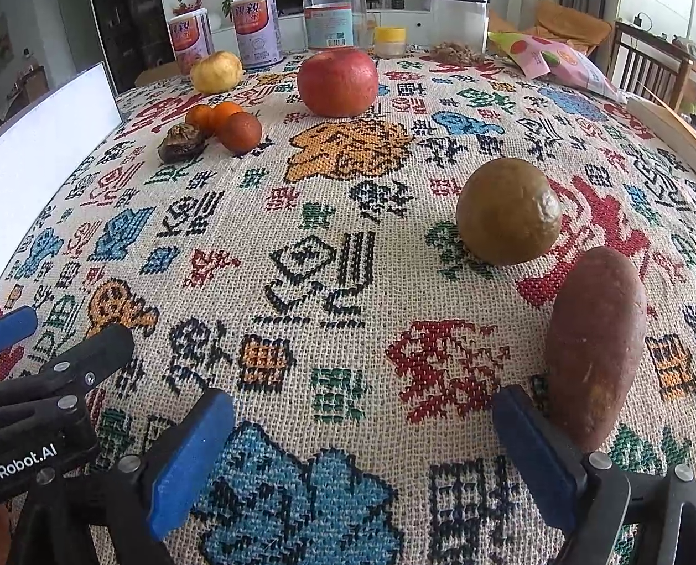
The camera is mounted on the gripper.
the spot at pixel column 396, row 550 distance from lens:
7.7 centimeters
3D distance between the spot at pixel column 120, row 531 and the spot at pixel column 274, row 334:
9.4 centimeters
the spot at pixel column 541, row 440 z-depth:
7.1 centimeters
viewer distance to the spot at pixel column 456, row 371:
11.5 centimeters
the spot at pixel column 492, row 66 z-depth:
38.1 centimeters
